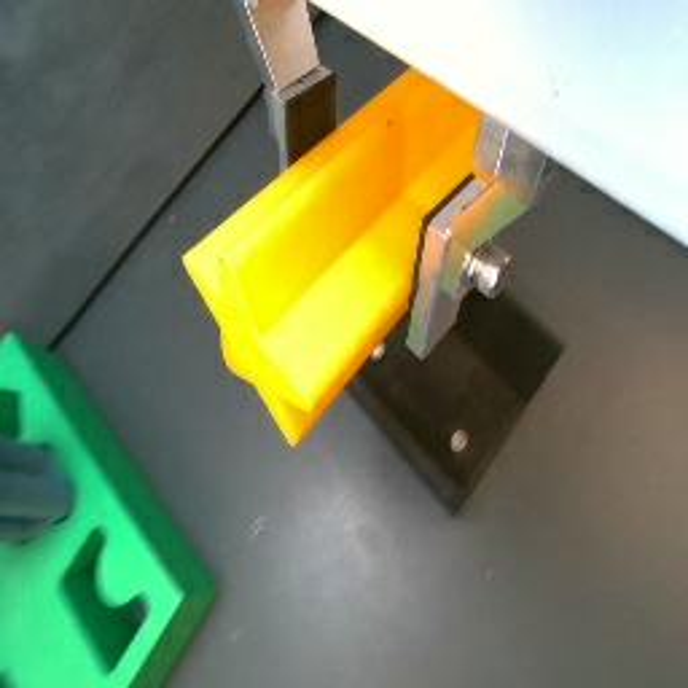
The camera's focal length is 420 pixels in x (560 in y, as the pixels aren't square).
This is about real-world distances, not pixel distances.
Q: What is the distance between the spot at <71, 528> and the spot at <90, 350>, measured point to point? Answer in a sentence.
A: A string stretched from the spot at <71, 528> to the spot at <90, 350> would measure 138 mm.
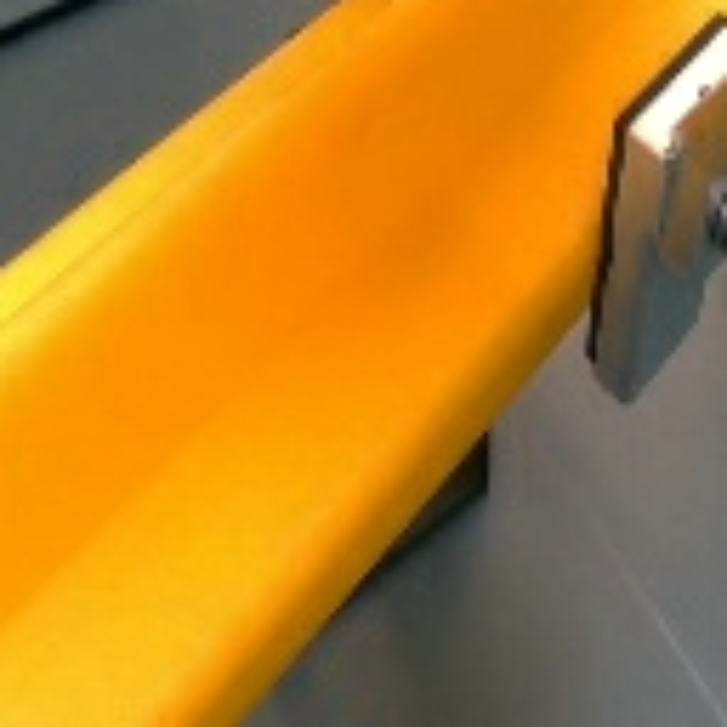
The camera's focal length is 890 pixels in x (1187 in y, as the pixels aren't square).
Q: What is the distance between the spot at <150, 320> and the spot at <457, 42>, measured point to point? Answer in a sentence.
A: A string stretched from the spot at <150, 320> to the spot at <457, 42> would measure 59 mm.
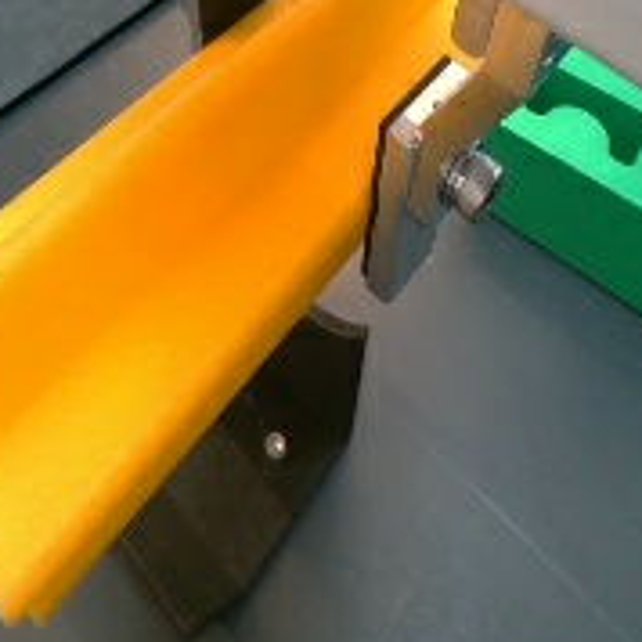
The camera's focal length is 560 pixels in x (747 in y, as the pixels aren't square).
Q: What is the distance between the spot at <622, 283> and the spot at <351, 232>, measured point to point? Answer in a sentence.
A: A string stretched from the spot at <622, 283> to the spot at <351, 232> would measure 241 mm.
